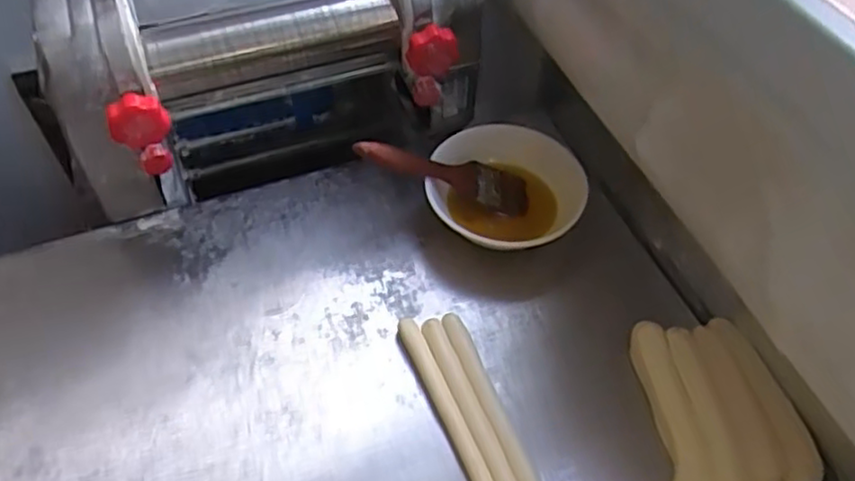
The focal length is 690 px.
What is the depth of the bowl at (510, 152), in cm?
67.6
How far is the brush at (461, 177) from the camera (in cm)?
65.9
